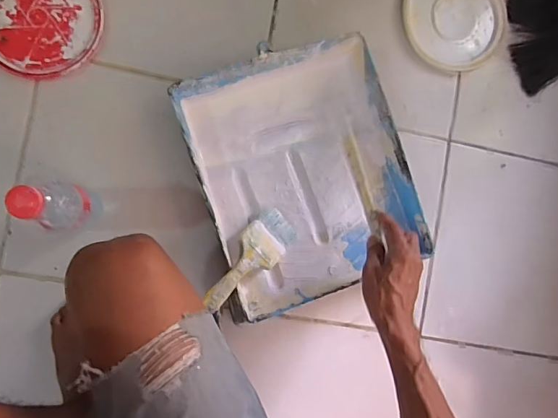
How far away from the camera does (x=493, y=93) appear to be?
0.745m

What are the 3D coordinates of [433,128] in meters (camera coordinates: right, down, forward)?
(0.249, -0.131, 0.725)

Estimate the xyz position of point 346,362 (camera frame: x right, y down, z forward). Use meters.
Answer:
(0.109, 0.252, 0.710)

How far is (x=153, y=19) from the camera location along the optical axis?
68.0 cm

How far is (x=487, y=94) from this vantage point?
744 mm

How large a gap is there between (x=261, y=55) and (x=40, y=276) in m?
0.438

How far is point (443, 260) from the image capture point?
0.707 meters

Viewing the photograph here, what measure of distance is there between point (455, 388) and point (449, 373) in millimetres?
25

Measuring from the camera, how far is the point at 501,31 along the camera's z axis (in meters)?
0.757

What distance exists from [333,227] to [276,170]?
4.72 inches

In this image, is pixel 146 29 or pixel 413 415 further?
pixel 146 29

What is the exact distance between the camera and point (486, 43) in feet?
2.474

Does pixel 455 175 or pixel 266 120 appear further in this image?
pixel 455 175

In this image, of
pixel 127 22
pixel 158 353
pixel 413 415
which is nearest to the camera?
pixel 158 353

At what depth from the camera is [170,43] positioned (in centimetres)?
68.6

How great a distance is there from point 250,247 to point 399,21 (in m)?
0.450

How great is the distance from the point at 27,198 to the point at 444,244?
60.0cm

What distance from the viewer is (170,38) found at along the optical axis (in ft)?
2.253

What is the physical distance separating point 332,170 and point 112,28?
15.88 inches

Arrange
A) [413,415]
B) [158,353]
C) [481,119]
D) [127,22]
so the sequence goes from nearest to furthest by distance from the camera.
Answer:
[158,353]
[413,415]
[127,22]
[481,119]

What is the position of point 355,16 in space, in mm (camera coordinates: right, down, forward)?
(122, -312, 712)

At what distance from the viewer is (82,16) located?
0.609 m

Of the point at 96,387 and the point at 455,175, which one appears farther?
the point at 455,175
